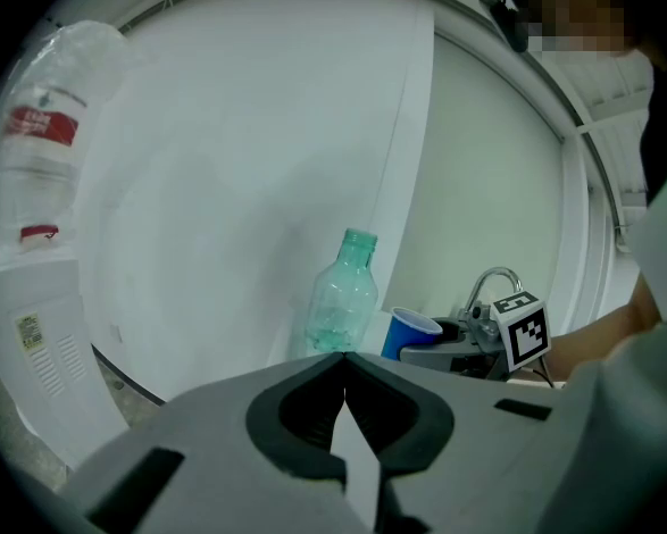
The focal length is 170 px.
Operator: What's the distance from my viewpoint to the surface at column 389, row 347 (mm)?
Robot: 202 mm.
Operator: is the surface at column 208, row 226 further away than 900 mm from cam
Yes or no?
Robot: No.
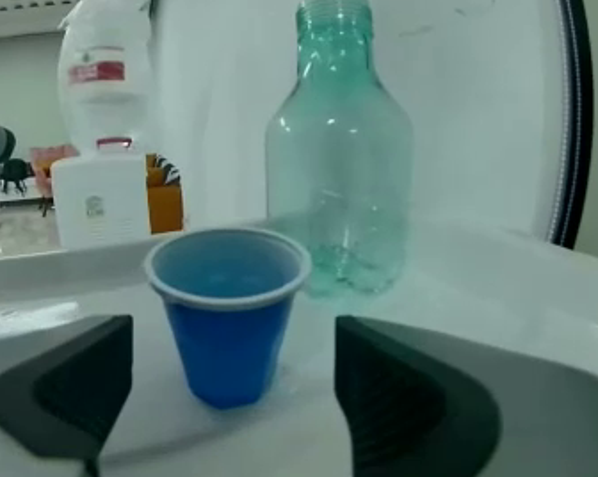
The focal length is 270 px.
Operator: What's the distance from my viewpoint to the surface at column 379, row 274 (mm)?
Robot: 231 mm.
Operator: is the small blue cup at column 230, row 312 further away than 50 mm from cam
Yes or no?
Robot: Yes.
